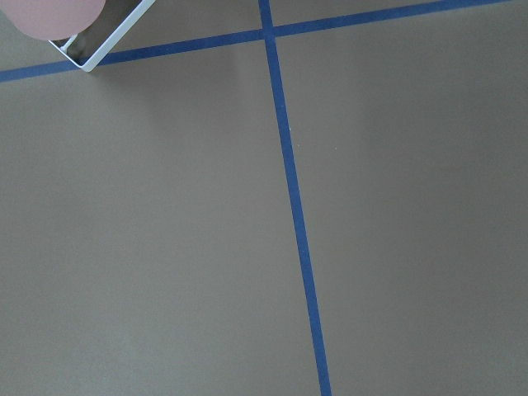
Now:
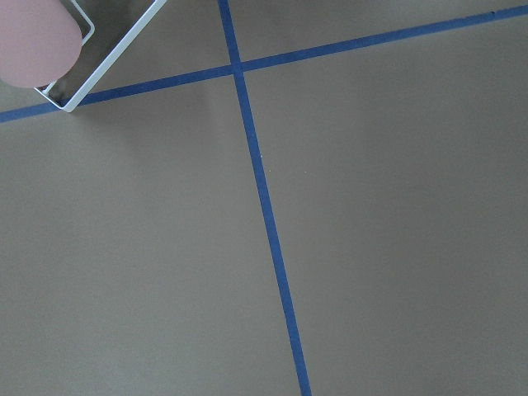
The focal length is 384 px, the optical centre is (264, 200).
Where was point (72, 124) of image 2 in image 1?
[90, 85]
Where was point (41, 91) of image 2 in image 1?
[59, 48]
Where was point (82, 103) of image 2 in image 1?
[102, 63]
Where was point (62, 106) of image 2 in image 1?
[80, 65]
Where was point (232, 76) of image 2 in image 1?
[263, 41]
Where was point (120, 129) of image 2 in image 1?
[142, 93]
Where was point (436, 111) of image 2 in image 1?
[477, 90]
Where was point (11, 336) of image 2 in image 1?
[21, 304]
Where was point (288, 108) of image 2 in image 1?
[321, 79]
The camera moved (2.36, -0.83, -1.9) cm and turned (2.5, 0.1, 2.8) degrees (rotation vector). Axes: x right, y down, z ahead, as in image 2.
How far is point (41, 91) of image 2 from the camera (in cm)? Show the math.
Same point in image 1: (59, 48)
Lens distortion: small
Without the rotation = (59, 48) rotated by (-2.5, -0.1, -2.8) degrees = (55, 77)
Parallax in x = 55 − 41 = 14 px
Pixels from centre = 55 − 264 = -209 px
Depth = (focal length × move right − pixels from centre × move ahead) / parallax = (384 × 2.36 − (-209) × (-1.9)) / 14 = (906.24 − 397.1) / 14 = 509.14 / 14 = 36.4 cm
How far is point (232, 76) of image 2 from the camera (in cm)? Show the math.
Same point in image 1: (263, 41)
Lens distortion: small
Without the rotation = (263, 41) rotated by (-2.5, -0.1, -2.8) degrees = (255, 61)
Parallax in x = 255 − 232 = 23 px
Pixels from centre = 255 − 264 = -9 px
Depth = (focal length × move right − pixels from centre × move ahead) / parallax = (384 × 2.36 − (-9) × (-1.9)) / 23 = (906.24 − 17.1) / 23 = 889.14 / 23 = 38.7 cm
